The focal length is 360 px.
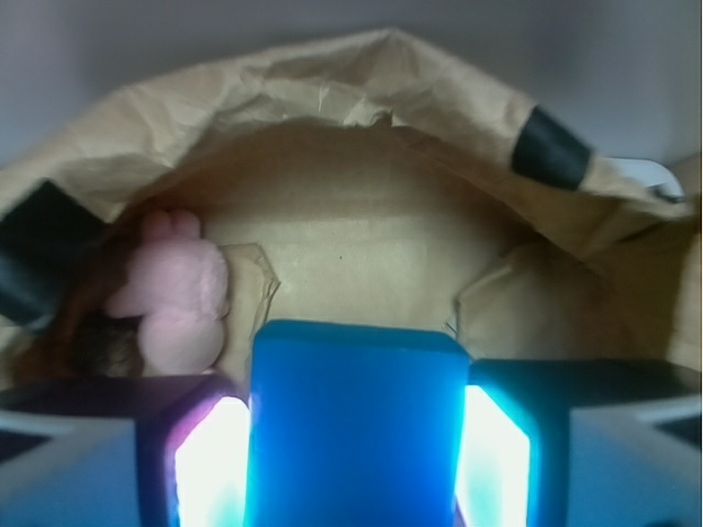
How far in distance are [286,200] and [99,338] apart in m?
0.111

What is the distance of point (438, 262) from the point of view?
7.45 inches

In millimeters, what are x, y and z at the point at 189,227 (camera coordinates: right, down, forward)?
(-70, -20, 174)

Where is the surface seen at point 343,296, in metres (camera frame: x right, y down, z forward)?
(0.005, 0.014, 0.187)

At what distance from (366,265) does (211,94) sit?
0.358 feet

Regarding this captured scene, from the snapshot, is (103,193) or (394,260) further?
(394,260)

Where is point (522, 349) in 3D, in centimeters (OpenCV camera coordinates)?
(9.8, 4.2, 18.5)

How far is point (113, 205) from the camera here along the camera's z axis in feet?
0.359

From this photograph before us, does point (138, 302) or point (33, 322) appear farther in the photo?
point (138, 302)

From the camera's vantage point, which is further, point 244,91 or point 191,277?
point 191,277

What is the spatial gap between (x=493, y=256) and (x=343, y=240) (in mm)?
79

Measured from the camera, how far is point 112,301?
0.157m

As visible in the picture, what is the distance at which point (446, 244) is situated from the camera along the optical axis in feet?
0.620

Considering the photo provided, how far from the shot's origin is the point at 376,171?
18.4 centimetres

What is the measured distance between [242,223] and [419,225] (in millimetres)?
92

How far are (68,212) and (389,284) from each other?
140 mm

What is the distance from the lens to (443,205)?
188 millimetres

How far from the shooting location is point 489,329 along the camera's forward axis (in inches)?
7.32

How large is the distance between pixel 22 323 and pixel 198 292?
71mm

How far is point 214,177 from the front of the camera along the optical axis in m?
0.174

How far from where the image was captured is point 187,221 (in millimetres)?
175
